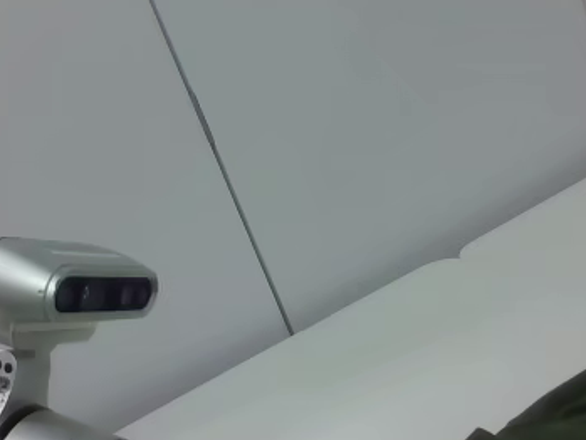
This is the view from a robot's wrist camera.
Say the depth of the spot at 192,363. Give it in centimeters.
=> 91.2 cm
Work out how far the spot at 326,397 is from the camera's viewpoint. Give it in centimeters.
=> 77.2 cm
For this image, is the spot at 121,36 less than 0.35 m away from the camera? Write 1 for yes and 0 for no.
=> 0
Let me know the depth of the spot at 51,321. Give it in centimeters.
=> 46.0 cm
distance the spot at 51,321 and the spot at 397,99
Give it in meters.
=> 0.543 m
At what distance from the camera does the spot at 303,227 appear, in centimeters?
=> 92.7 cm
